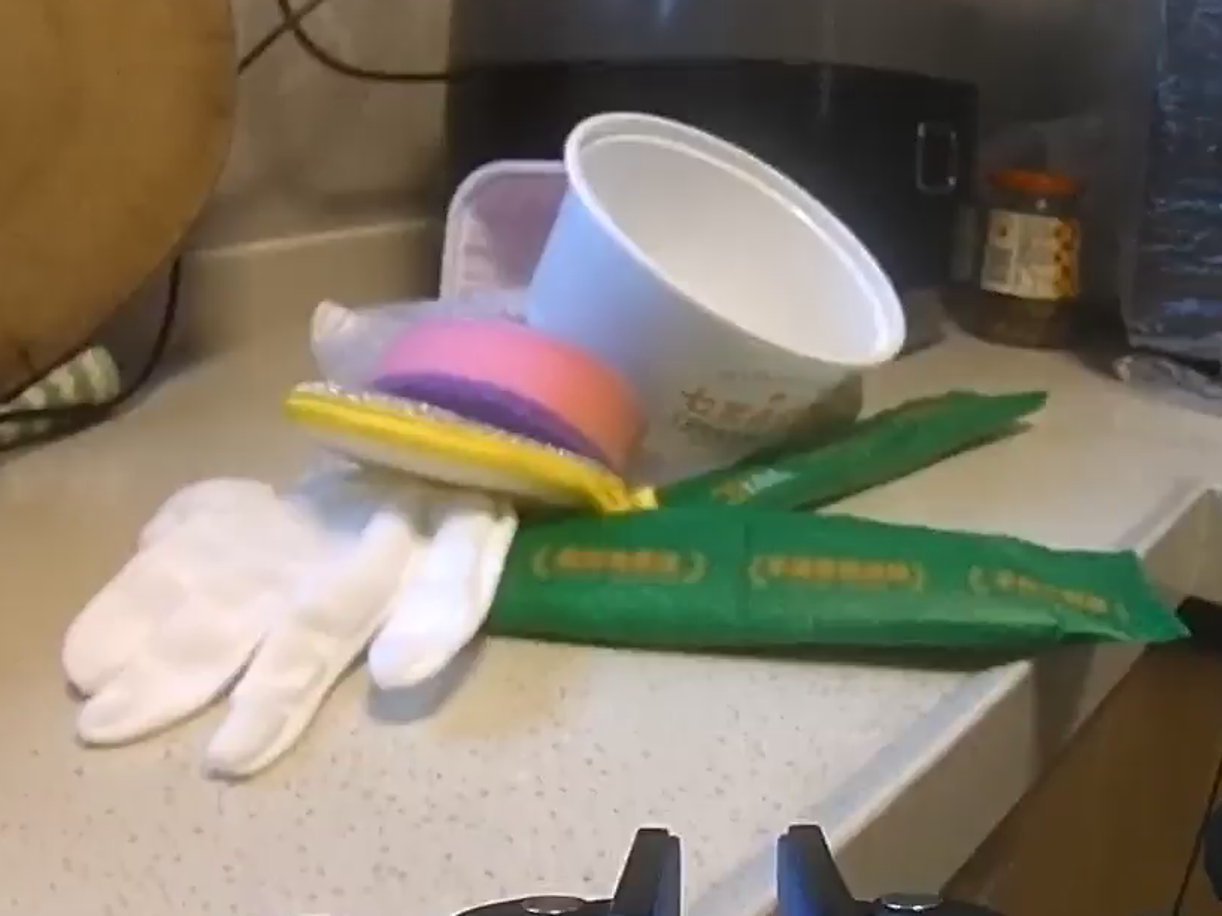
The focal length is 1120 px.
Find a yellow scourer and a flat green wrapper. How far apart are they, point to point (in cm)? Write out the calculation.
Yellow scourer: pixel (446, 446), depth ≈ 28.4 cm
Flat green wrapper: pixel (828, 588), depth ≈ 28.8 cm
Difference in the image plane ≈ 10.6 cm
Depth difference = 28.8 - 28.4 = 0.4 cm
Distance = √(difference in the image plane² + depth difference²) = √(10.6² + 0.4²) = 10.6 cm
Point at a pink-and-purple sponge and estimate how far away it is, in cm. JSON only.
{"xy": [500, 373], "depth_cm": 34.6}
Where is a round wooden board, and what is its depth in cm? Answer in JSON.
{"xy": [11, 91], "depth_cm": 43.0}
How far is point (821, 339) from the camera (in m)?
0.44
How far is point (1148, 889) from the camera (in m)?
0.53
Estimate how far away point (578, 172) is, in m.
0.36
